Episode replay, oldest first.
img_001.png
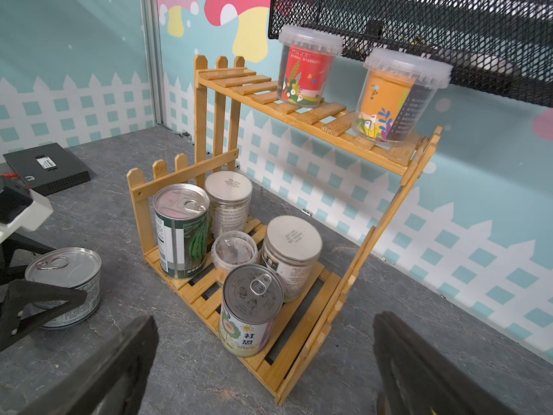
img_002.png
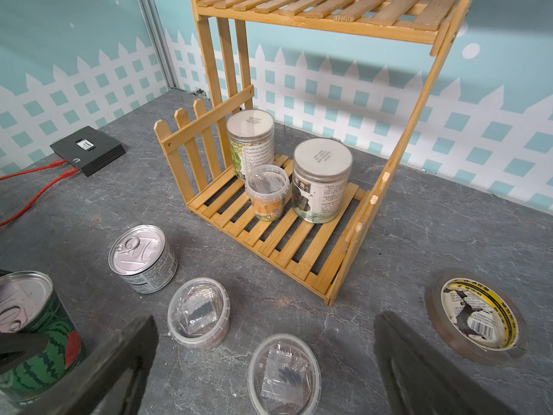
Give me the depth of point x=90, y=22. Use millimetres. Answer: 569 mm.
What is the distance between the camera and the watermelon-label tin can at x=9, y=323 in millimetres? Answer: 197 mm.
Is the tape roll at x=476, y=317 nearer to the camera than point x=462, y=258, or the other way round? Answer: The tape roll at x=476, y=317.
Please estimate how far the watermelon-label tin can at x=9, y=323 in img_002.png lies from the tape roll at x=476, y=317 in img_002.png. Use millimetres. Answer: 498 mm.
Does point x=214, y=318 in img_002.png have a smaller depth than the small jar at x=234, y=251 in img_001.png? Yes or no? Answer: Yes.
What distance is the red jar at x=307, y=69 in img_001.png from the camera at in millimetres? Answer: 245 mm.
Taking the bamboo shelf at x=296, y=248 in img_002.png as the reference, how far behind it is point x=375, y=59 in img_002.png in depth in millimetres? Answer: 96 mm.
